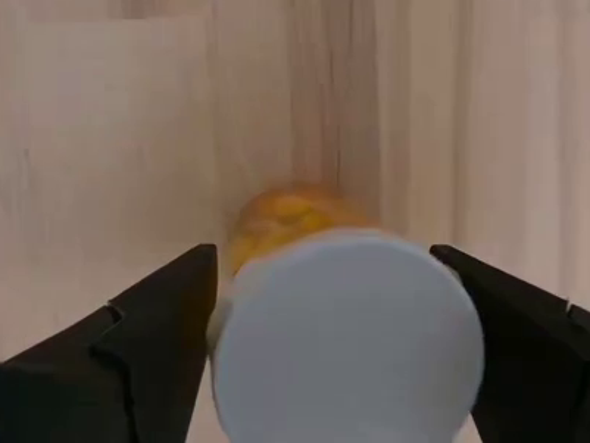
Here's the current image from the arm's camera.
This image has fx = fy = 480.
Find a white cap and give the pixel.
column 342, row 333
